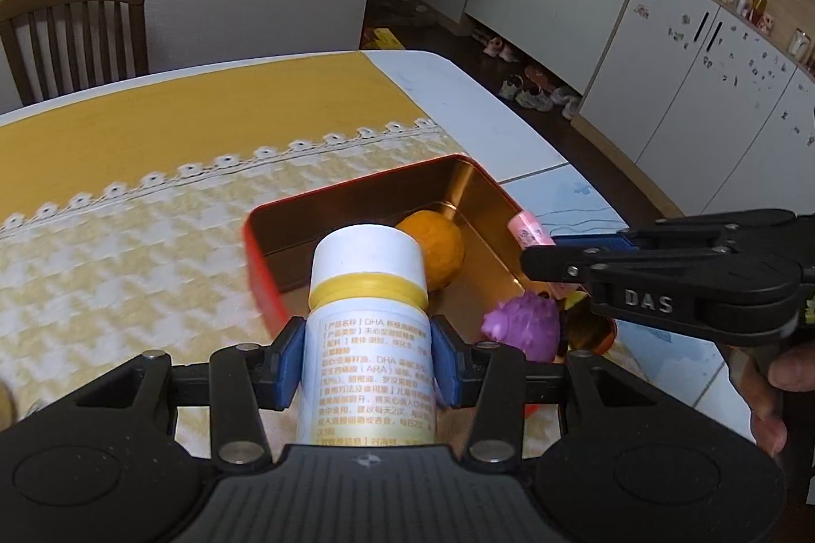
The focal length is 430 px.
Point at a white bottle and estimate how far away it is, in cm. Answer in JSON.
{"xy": [366, 370], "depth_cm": 11.1}
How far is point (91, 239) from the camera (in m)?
0.290
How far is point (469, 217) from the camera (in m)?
0.349
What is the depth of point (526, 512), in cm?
4.7
